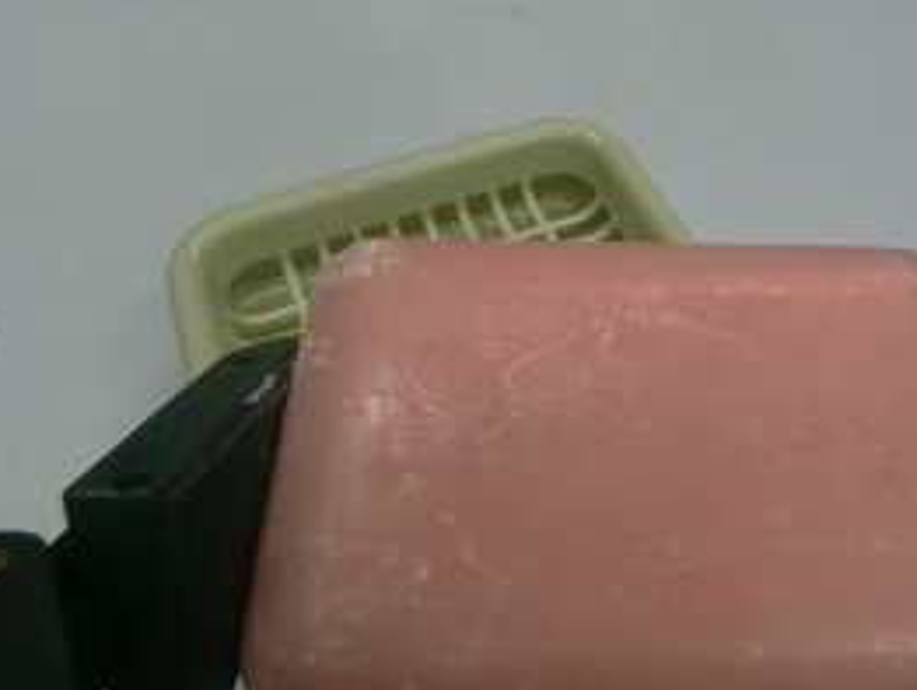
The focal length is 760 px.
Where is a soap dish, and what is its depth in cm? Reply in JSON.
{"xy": [544, 183], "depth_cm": 21.7}
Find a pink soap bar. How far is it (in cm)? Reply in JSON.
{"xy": [652, 516], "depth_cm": 6.6}
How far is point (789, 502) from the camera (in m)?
0.067
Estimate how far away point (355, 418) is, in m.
0.071
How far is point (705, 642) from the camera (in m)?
0.061
